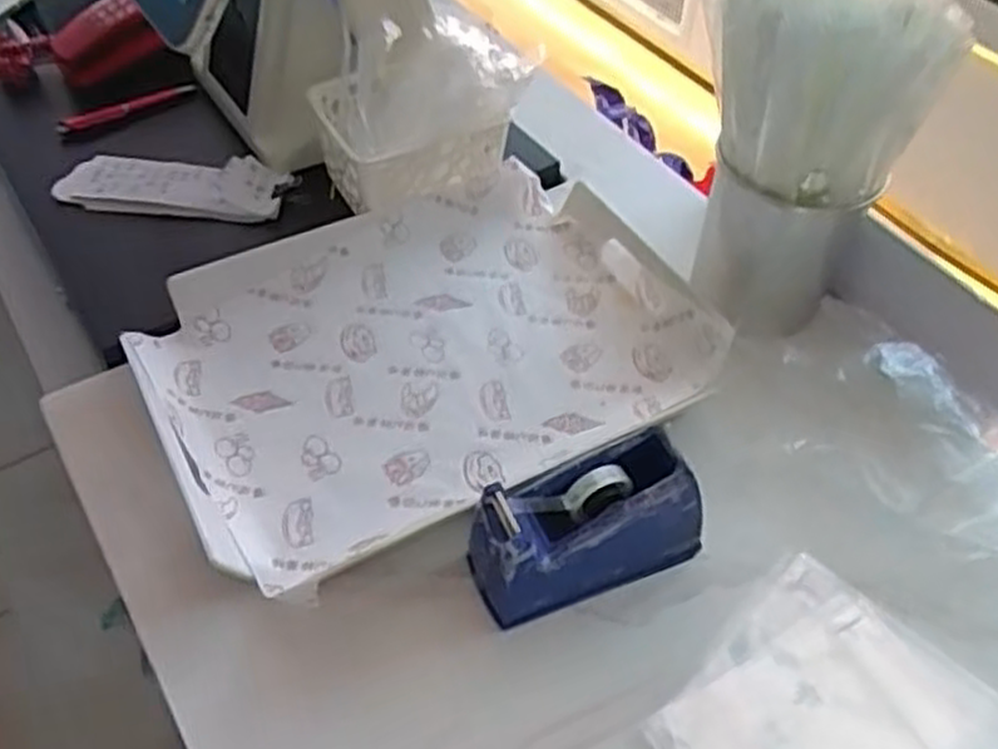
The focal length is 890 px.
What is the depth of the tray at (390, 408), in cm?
64.2
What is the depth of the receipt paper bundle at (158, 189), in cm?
75.1
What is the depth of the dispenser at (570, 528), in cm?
52.9
